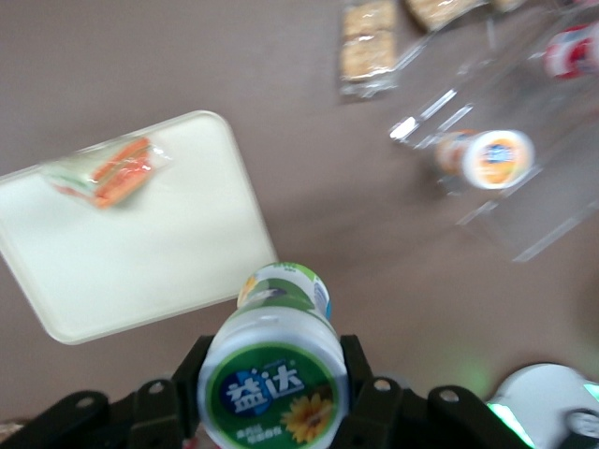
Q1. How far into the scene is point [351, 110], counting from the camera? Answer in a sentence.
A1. The depth is 48.3 centimeters.

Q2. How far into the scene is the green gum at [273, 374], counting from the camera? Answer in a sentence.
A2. The depth is 12.1 centimeters.

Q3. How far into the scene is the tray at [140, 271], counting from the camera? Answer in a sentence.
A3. The depth is 54.2 centimeters.

